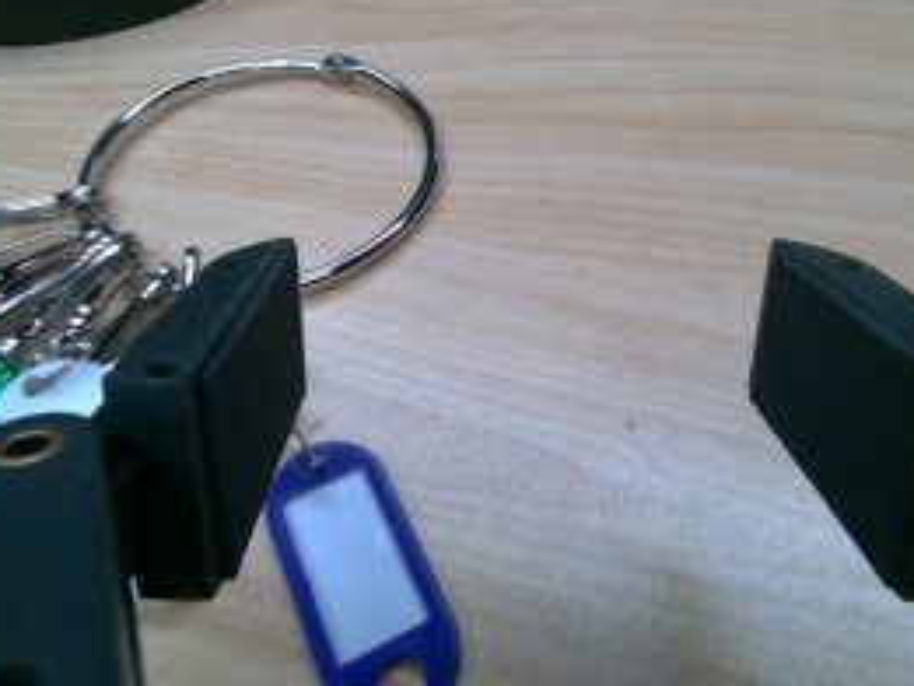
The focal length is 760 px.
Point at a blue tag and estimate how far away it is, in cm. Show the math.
Position in the image: (362, 561)
Opposite edges: (291, 595), (423, 550)
Apparent size = sqrt((423 - 291)^2 + (595 - 550)^2) = 139 px
Real size ≈ 2.2 cm
Depth = focal length * real size / apparent size = 760 * 2.2 / 139 = 12.0 cm
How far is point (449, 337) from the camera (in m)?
0.153
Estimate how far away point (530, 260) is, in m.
0.165
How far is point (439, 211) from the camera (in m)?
0.177
